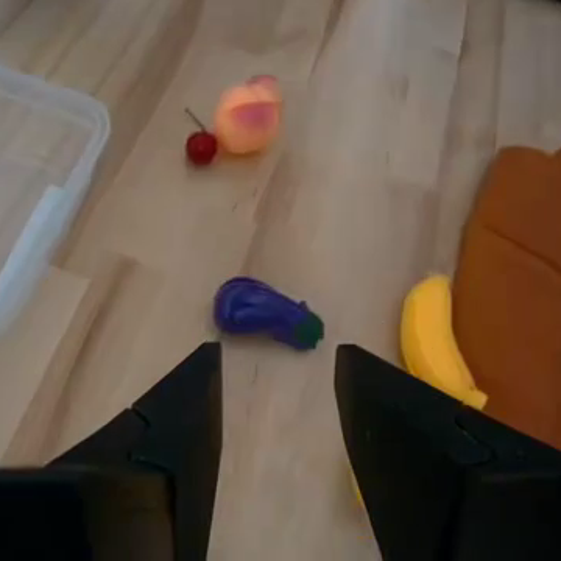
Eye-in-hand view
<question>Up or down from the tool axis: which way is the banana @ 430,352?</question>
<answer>down</answer>
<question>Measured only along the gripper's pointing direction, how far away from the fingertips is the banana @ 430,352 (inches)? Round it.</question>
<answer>8 inches</answer>
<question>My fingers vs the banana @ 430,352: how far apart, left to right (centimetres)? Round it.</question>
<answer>12 centimetres to the right</answer>
